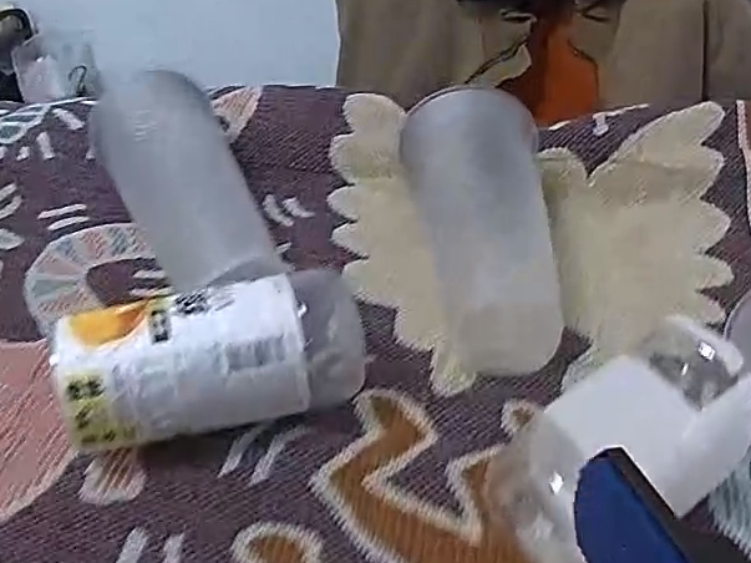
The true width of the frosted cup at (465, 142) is 63 millimetres.
